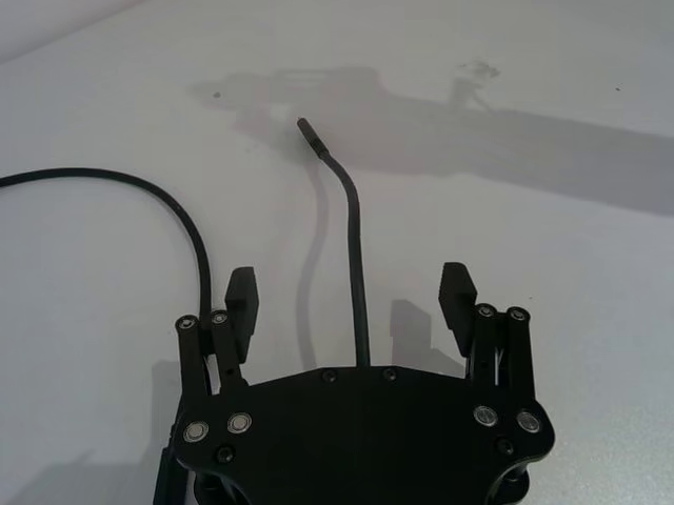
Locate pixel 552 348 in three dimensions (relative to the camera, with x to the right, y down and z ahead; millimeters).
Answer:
(95, 41, 181)

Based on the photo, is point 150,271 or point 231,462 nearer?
point 231,462

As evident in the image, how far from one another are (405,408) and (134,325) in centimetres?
16.0

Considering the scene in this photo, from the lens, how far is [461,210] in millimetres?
224

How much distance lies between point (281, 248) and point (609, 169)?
18.9 cm

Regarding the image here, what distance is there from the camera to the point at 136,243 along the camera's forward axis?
235 mm

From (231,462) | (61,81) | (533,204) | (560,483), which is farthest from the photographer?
(61,81)

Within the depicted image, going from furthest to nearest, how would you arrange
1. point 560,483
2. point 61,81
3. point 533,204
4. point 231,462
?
1. point 61,81
2. point 533,204
3. point 560,483
4. point 231,462

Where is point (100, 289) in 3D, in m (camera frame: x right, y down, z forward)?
(-0.127, 0.019, 0.223)

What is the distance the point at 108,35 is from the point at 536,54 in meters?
0.358

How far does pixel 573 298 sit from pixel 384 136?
0.142m

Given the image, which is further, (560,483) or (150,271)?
(150,271)

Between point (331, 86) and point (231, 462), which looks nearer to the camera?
point (231, 462)

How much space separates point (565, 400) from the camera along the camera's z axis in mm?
169

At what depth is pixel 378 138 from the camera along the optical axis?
260 millimetres

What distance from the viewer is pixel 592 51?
29.2 cm

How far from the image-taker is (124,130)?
0.288m

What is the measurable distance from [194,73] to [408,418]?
0.311m

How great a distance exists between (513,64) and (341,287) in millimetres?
210

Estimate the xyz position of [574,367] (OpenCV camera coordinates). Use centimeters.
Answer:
(10.2, 4.9, 17.6)

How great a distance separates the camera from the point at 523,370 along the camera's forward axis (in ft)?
0.428

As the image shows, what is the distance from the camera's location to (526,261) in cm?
20.4

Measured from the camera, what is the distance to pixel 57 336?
0.212 metres
